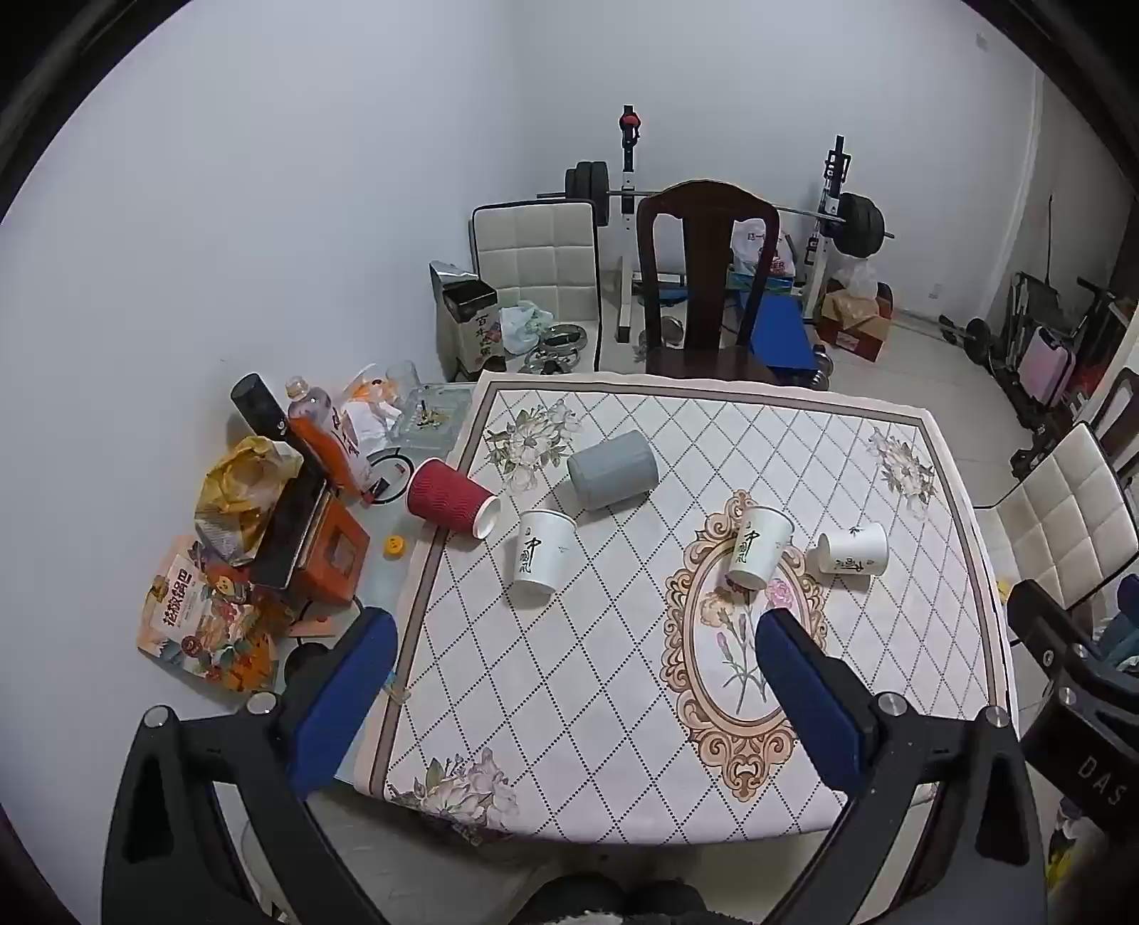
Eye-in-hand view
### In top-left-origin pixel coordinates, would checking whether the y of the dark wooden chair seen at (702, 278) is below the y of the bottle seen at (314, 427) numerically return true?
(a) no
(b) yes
(b) yes

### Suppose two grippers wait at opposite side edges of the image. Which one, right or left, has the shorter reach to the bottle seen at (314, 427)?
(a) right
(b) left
(b) left

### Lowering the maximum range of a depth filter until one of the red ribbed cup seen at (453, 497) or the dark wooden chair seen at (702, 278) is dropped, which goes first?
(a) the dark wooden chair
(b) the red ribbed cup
(a) the dark wooden chair

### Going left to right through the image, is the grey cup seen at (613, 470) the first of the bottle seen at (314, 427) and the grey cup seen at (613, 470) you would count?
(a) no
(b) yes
(a) no

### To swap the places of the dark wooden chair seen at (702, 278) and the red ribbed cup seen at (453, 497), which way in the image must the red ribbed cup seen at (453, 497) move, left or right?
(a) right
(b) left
(a) right

